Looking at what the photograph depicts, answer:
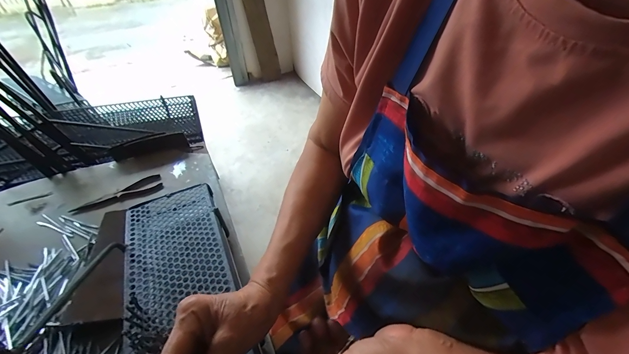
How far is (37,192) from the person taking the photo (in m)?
0.672

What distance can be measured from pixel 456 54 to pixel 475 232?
10.6 cm

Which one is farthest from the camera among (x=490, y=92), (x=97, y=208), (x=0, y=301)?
(x=97, y=208)

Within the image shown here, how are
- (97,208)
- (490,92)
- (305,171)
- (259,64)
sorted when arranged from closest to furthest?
(490,92) → (305,171) → (97,208) → (259,64)

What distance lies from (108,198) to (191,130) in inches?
11.92

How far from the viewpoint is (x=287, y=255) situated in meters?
0.312

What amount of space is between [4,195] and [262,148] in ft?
3.646

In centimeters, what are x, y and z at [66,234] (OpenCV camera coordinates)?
(-51.1, 11.9, 58.0)

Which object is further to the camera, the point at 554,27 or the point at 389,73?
the point at 389,73

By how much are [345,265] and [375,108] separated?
0.655ft

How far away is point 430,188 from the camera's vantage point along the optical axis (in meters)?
0.171

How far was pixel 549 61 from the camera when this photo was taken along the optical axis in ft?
0.442

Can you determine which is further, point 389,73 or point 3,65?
point 3,65

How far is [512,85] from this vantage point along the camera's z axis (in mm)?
149

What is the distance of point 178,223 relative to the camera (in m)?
0.490

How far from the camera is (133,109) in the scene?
2.747 ft

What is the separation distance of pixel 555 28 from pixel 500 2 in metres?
0.031

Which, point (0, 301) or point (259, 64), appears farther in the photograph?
point (259, 64)

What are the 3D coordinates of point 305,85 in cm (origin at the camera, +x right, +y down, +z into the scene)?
(-6.7, -70.7, 217.5)

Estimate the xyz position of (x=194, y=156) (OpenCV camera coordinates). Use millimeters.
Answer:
(-323, -56, 758)

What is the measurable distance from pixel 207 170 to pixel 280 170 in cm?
80.7

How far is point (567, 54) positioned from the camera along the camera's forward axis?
129 mm

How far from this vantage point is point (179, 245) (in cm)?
45.6
